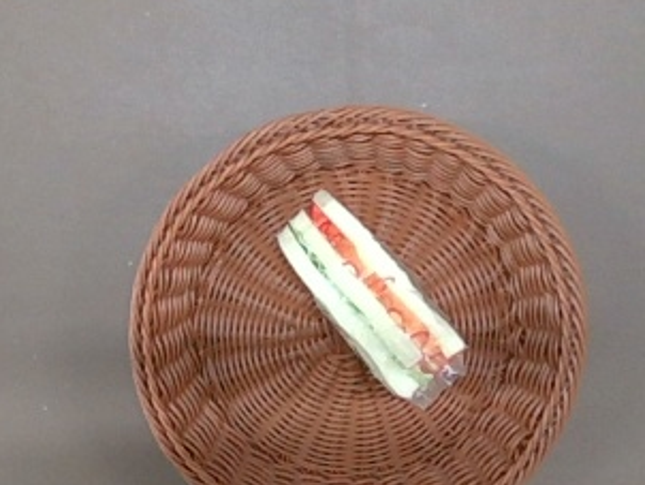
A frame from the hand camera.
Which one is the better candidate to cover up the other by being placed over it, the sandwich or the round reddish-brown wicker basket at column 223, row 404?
the round reddish-brown wicker basket

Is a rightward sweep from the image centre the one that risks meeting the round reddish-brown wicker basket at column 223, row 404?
no

